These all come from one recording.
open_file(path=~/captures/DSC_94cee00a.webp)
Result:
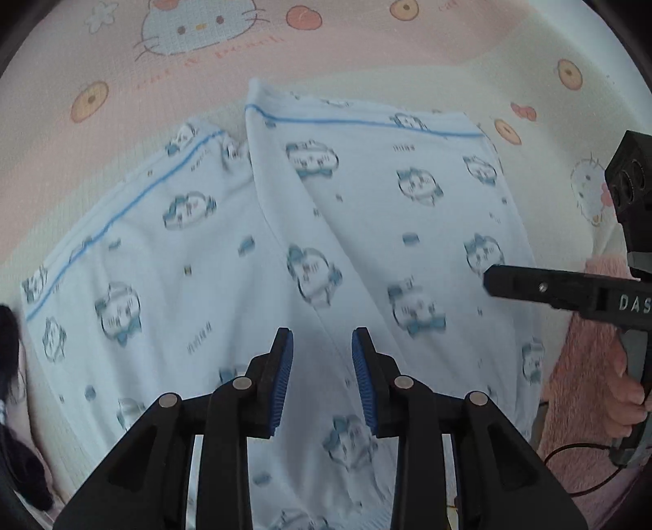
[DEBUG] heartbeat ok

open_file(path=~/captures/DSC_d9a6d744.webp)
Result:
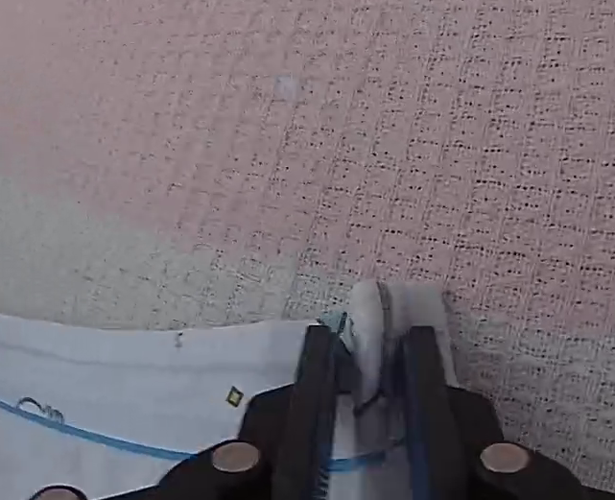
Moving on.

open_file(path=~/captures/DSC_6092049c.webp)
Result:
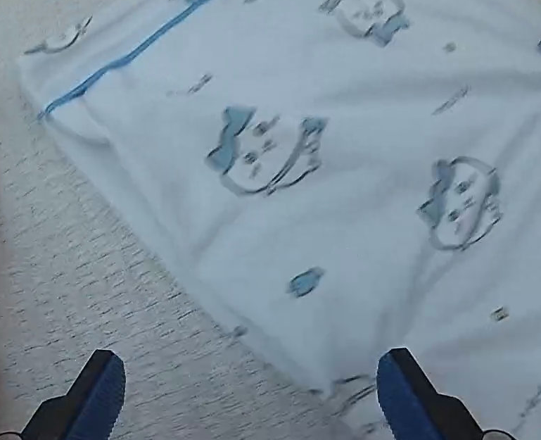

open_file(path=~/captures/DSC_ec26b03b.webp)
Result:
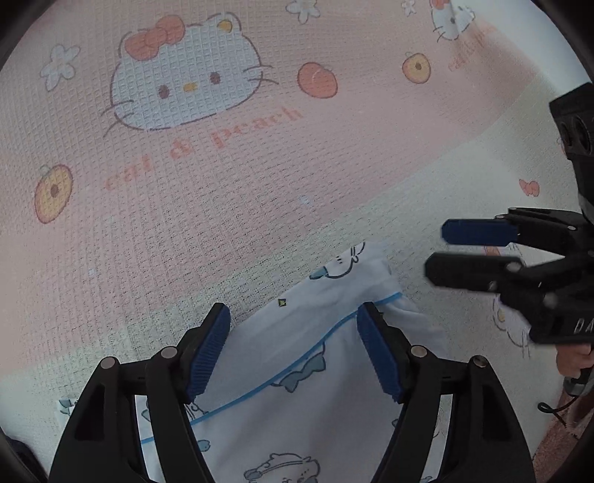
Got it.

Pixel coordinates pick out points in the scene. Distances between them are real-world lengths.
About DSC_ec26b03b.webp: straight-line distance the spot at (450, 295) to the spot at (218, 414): 211 millimetres
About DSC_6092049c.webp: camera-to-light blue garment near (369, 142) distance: 182 millimetres
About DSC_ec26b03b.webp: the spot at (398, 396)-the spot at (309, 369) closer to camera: the spot at (398, 396)
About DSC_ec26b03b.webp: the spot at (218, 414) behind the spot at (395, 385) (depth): 39 millimetres
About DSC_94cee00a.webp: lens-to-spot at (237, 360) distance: 135 millimetres
